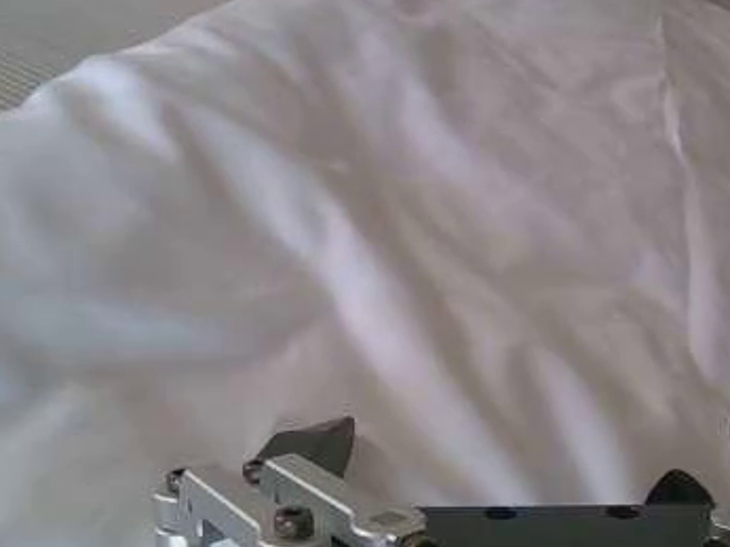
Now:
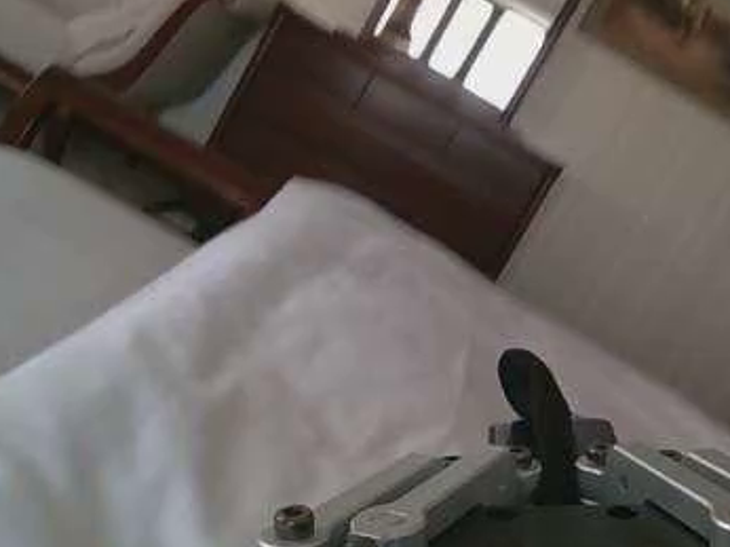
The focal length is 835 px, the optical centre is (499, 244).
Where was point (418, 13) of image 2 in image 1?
out of view
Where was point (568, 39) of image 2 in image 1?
out of view
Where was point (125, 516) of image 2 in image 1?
[365, 116]
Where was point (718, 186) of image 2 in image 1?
out of view
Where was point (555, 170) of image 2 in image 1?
out of view
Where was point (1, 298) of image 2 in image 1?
out of view
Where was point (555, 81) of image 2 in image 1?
out of view
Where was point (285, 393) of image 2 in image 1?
[491, 39]
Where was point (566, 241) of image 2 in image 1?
out of view
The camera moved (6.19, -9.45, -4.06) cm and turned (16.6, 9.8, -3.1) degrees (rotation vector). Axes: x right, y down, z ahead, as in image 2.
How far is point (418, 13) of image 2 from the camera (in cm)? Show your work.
Same point in image 1: out of view, so can't triangulate
Depth by eye ≈ 333.7 cm
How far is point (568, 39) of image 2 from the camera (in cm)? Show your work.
Same point in image 1: out of view, so can't triangulate
Depth by eye ≈ 339.8 cm
